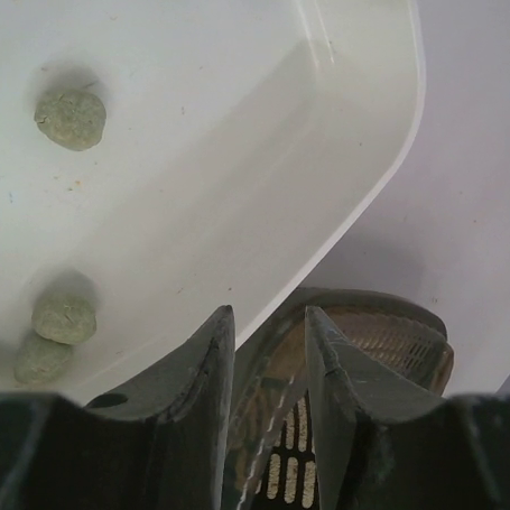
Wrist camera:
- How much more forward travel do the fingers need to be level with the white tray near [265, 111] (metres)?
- Approximately 0.20 m
